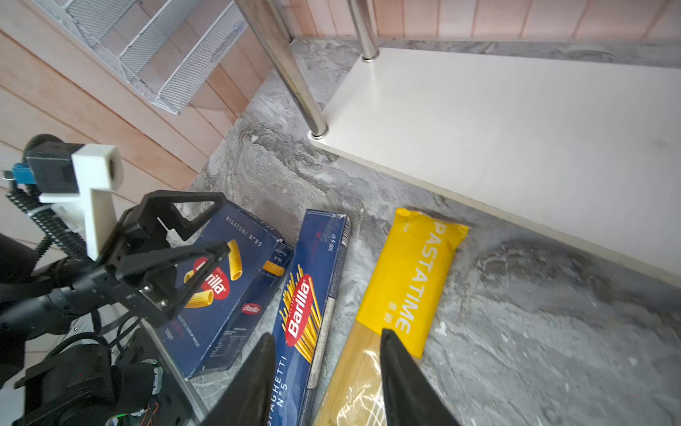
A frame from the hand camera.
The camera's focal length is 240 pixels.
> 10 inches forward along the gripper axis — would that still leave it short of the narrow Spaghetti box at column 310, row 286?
No.
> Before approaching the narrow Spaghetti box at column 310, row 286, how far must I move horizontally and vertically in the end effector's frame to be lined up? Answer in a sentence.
Aligning the claw with the narrow Spaghetti box at column 310, row 286 in the gripper's frame takes 0.6 inches left and 5.5 inches down.
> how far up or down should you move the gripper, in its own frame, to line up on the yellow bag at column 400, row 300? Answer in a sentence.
The TCP, moving up or down in the gripper's frame to center on the yellow bag at column 400, row 300, needs to go 5.0 inches down.
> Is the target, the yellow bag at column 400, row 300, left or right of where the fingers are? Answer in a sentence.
Relative to my fingers, the yellow bag at column 400, row 300 is on my right.
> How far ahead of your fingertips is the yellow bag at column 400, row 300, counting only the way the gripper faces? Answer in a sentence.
The remaining forward travel before the fingers are even with the yellow bag at column 400, row 300 is 5.5 inches.
